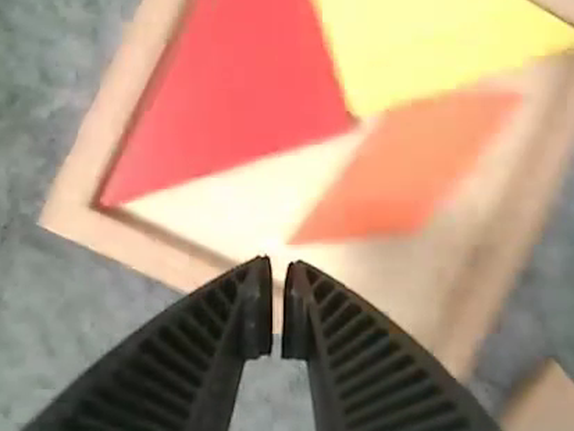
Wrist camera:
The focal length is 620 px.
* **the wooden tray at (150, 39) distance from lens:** 0.159 metres
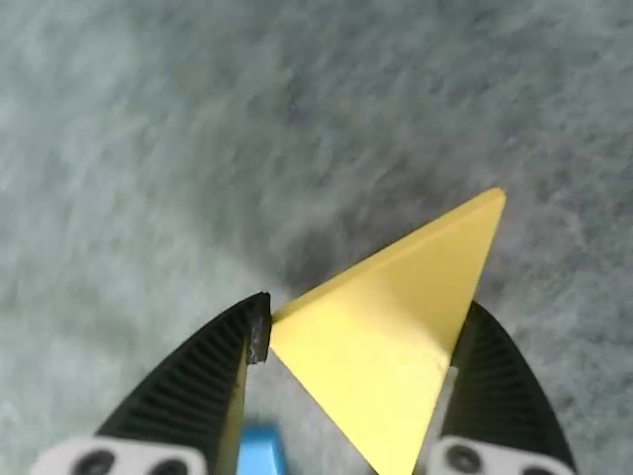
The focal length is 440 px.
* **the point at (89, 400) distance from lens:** 0.161 metres
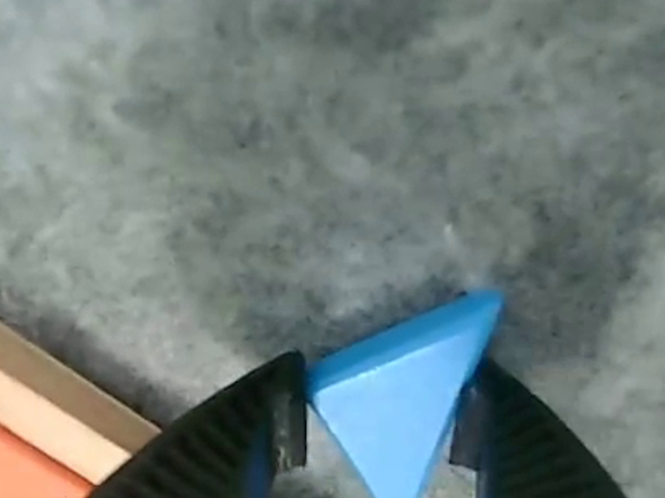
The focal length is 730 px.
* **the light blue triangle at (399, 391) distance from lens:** 0.110 metres
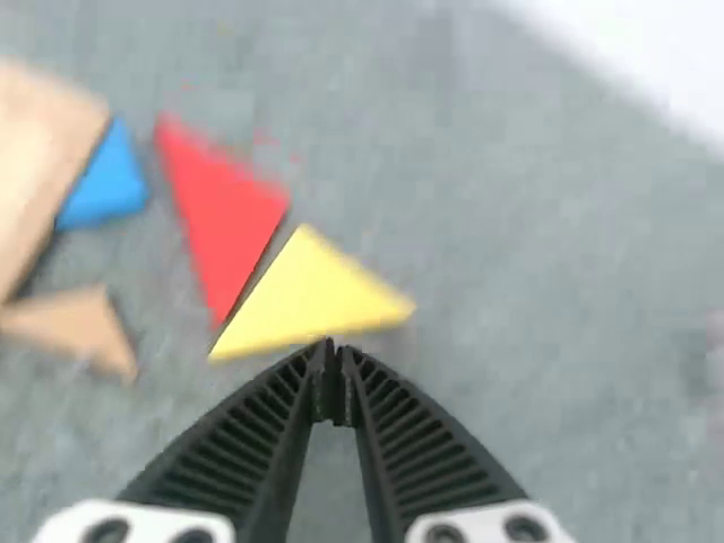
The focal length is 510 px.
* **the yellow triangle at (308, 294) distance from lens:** 0.226 metres
